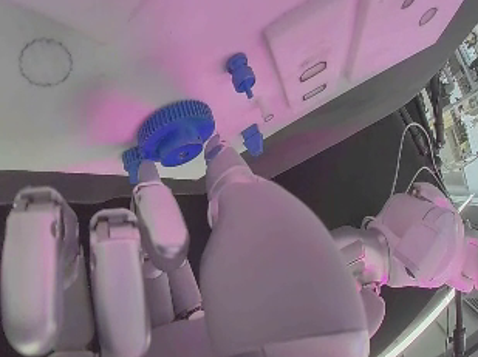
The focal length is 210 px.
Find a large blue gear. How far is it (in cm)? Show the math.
Pixel: (177, 133)
Edges: (141, 151), (212, 115)
Size in pixels = √((212 − 141)² + (151 − 115)²) = 80 px
Actual size ≈ 5.6 cm
Depth = focal length × actual size ÷ size in pixels = 210 × 5.6 ÷ 80 = 14.7 cm
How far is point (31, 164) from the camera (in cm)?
11.9
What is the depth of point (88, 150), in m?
0.142
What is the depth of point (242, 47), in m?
0.110
